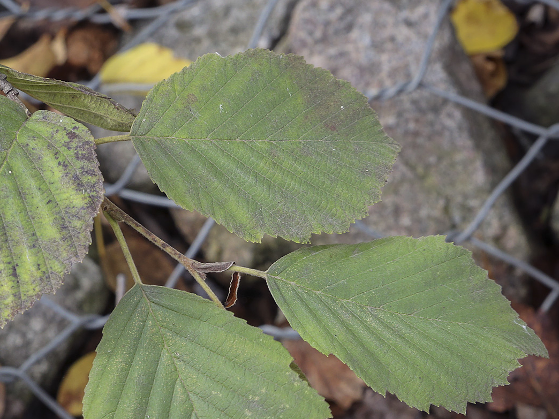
Query: Estimate how far from the lens the branch near (170, 249) is. Answer in centimetres. Reply in plain English.
Result: The scene depth at the branch near (170, 249) is 20 cm.
